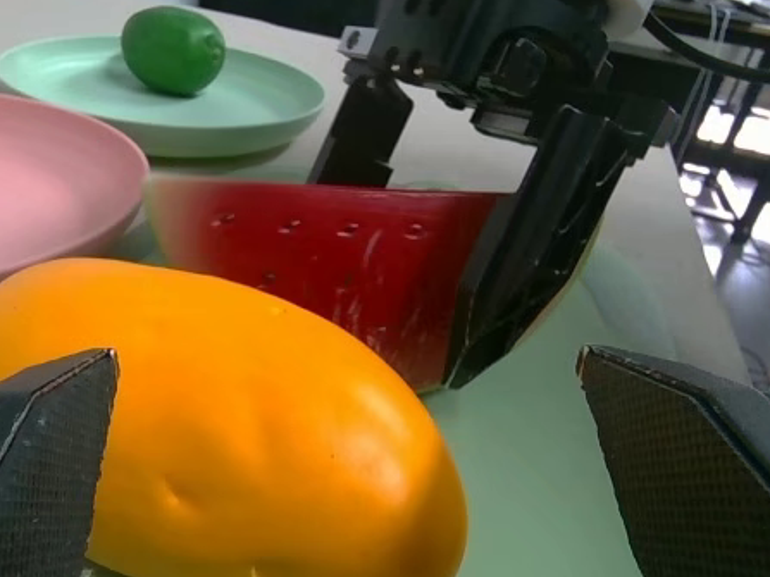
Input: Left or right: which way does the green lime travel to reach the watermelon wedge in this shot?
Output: right
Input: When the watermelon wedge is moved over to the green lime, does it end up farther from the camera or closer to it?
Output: farther
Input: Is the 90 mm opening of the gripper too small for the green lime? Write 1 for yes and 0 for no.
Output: 0
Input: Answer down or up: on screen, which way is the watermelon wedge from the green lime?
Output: down
